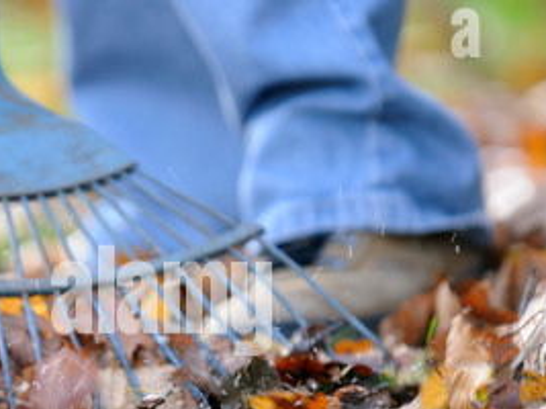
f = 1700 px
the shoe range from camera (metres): 1.48
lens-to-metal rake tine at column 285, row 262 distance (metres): 1.37
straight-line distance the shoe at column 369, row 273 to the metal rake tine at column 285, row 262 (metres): 0.14
